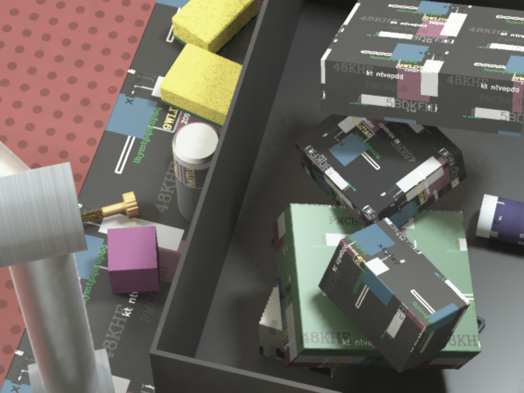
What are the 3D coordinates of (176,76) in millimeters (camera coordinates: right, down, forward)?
(-99, -138, 2037)

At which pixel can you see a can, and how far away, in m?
(192, 163), 1.863 m

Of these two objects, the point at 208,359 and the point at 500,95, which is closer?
the point at 500,95

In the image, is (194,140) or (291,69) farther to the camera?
(291,69)

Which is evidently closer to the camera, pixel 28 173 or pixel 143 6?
pixel 28 173

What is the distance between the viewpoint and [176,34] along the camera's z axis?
6.880ft

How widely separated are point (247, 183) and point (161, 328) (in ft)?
1.20

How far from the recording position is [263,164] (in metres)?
2.01

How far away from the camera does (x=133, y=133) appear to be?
6.690 feet

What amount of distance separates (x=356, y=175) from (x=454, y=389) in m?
0.26

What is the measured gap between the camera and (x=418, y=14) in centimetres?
183.7

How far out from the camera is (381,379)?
73.68 inches

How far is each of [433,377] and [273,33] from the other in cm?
41.4

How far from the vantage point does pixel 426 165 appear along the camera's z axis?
5.838 ft

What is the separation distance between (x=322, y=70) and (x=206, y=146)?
179 mm

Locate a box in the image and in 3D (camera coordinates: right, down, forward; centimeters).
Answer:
(393, 294), at (12.4, 9.3, 167.1)

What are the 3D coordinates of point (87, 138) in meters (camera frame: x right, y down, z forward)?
(-0.285, -0.094, 2.879)

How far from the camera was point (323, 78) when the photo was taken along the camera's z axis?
1.76m

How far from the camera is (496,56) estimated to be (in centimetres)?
174.7
